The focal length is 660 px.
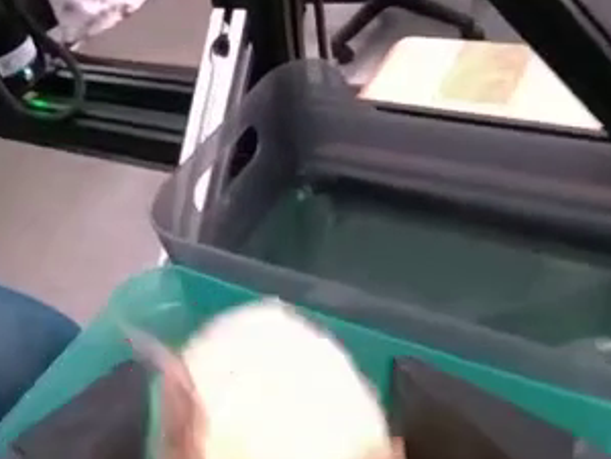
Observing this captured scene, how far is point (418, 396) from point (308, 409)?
0.056ft

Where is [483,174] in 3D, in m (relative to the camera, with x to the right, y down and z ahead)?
(0.087, -0.026, 0.351)

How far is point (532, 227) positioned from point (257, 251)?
13.6cm

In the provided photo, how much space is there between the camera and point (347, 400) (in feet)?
0.343

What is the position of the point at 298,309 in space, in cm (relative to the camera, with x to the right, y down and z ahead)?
(-0.3, 2.9, 24.4)

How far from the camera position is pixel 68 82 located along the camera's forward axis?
20.21 inches

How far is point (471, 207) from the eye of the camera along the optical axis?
35.3cm

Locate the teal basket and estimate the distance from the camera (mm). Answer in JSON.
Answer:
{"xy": [605, 429], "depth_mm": 205}

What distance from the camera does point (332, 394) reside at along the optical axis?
0.105m

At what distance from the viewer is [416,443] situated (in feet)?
0.314

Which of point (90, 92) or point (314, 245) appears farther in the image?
point (90, 92)

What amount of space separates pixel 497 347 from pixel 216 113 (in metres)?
0.186

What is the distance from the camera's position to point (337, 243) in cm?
36.4

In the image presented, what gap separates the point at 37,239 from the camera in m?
1.767

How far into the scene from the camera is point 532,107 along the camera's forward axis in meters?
0.447

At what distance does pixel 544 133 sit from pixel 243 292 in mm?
179

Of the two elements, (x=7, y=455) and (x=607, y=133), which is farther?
(x=607, y=133)

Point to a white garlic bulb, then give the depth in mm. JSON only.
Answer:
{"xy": [269, 455], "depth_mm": 94}

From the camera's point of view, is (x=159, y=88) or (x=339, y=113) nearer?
(x=339, y=113)
